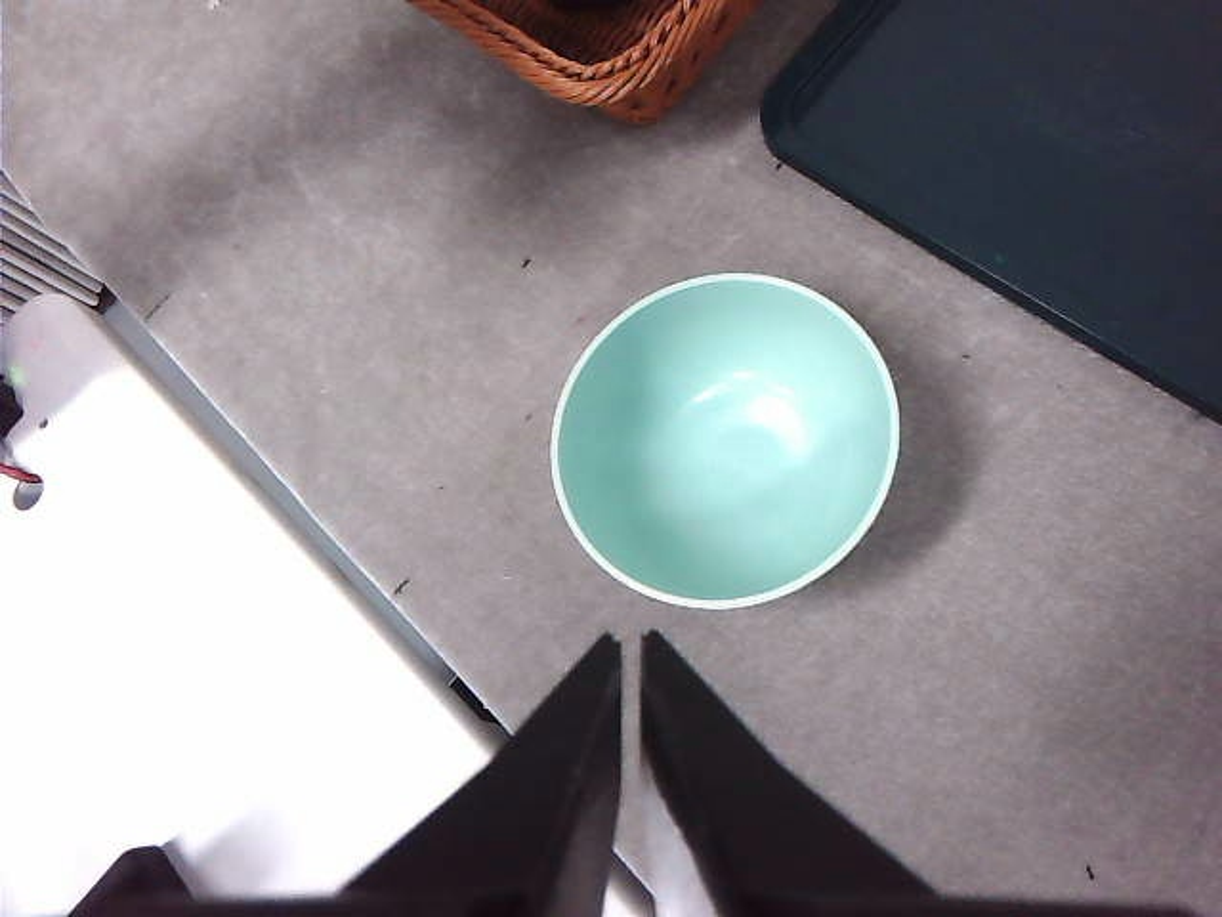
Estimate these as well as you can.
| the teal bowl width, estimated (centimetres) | 11.6 |
